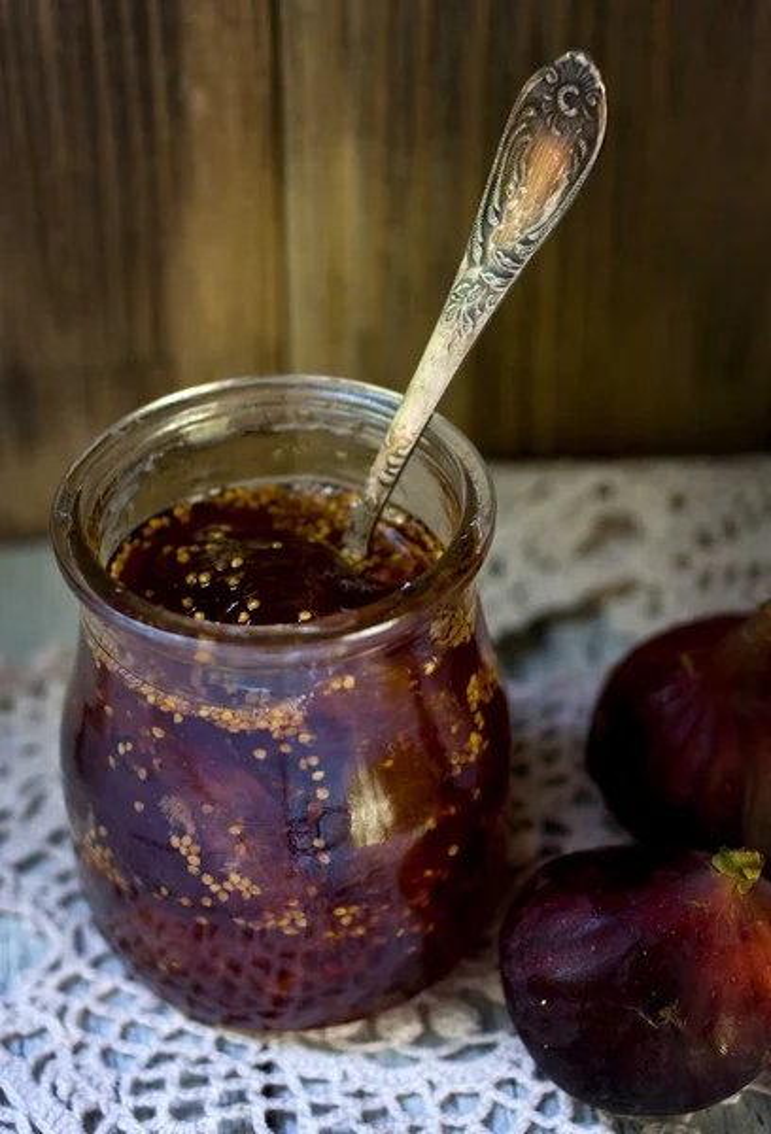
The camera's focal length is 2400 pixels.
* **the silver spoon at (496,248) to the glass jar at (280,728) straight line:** 3 in
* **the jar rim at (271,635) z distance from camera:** 14 in
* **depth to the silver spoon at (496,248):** 15 in
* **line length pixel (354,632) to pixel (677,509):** 6 in
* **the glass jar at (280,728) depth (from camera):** 15 in
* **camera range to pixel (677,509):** 20 in
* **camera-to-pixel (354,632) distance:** 14 in
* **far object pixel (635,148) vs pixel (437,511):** pixel (635,148)
